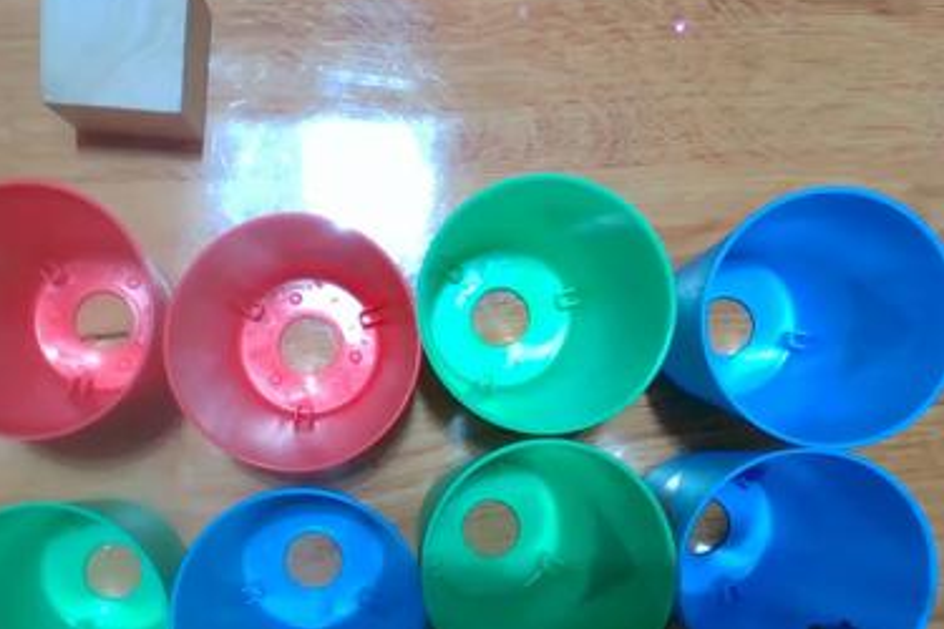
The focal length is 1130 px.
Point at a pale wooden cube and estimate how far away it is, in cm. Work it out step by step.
Pixel: (122, 41)
Opposite edges: (41, 43), (207, 52)
Size in the image = √((207 − 41)² + (52 − 43)²) = 166 px
Actual size ≈ 5.6 cm
Distance = focal length × actual size ÷ size in the image = 1130 × 5.6 ÷ 166 = 38.1 cm
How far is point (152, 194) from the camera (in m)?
0.426
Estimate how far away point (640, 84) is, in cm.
42.4
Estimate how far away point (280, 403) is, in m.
0.425
